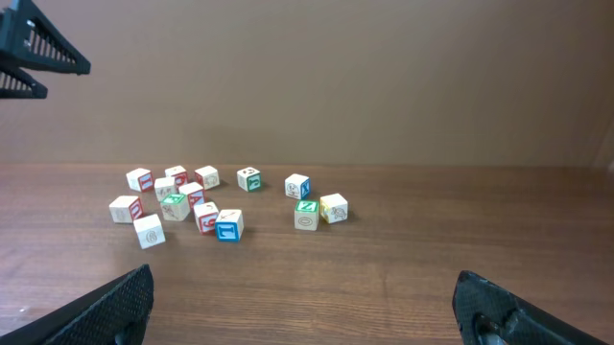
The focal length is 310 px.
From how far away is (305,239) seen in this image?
419 mm

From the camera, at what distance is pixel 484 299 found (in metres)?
0.079

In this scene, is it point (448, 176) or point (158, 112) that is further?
point (158, 112)

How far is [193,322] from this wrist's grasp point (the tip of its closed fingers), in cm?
25.9

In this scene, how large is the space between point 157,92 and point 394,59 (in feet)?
1.470

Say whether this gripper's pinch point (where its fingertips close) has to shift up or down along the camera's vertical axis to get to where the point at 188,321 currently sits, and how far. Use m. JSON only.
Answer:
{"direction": "down", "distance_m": 0.112}

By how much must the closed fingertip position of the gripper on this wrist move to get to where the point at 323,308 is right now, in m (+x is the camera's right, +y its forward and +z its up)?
(0.020, 0.220, -0.104)

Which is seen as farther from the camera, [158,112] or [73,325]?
[158,112]

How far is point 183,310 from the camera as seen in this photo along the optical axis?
1.034 feet

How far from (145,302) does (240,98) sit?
53.9 cm

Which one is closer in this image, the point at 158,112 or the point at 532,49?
the point at 532,49

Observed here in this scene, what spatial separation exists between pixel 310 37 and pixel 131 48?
1.075 feet

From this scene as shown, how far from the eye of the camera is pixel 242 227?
0.427 meters

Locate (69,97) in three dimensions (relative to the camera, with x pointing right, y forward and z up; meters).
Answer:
(-0.468, 0.615, 0.149)

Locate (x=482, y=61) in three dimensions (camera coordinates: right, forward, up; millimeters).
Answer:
(310, 537, 191)

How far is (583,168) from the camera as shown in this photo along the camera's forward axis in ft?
1.977

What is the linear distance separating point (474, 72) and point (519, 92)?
94 millimetres

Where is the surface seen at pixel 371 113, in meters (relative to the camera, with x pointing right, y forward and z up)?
(0.129, 0.590, 0.110)

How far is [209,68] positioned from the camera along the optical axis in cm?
57.2

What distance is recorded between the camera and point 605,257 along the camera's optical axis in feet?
1.237

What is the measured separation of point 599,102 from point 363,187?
452mm

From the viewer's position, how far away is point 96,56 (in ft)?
1.888

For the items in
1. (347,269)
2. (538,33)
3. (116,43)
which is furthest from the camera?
(116,43)

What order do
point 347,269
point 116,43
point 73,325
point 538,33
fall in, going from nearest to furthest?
point 73,325 < point 347,269 < point 538,33 < point 116,43

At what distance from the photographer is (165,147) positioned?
2.133ft

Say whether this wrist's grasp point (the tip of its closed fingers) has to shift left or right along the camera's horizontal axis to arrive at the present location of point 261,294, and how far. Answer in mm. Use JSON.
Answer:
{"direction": "left", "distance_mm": 45}

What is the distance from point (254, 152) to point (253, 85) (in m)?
0.137
